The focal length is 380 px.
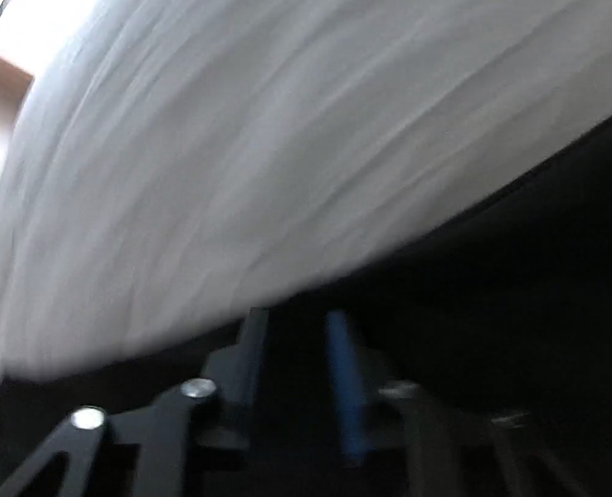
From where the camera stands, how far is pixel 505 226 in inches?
4.19

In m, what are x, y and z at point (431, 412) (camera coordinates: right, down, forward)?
(0.027, 0.035, 0.072)

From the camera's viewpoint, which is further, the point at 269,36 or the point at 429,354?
the point at 269,36

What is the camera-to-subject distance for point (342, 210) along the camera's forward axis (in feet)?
0.47

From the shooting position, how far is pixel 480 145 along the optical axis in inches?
4.65

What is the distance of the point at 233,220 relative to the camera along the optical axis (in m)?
0.17

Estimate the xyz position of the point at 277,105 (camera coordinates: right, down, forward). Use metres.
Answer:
(-0.014, -0.072, 0.179)

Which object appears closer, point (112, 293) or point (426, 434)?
point (426, 434)

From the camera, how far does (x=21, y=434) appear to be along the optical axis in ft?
0.68

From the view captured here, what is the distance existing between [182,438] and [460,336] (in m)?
0.09

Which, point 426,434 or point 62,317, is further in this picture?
point 62,317

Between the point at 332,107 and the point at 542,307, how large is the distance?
11.7 cm

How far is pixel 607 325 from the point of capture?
0.271 feet

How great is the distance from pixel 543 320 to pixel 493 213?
3.8cm

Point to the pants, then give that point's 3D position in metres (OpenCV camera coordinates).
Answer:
(572, 287), at (0.080, 0.013, 0.092)

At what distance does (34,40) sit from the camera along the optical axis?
5.931 ft

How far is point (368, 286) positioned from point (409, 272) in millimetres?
15

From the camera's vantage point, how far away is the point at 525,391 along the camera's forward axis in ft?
0.31
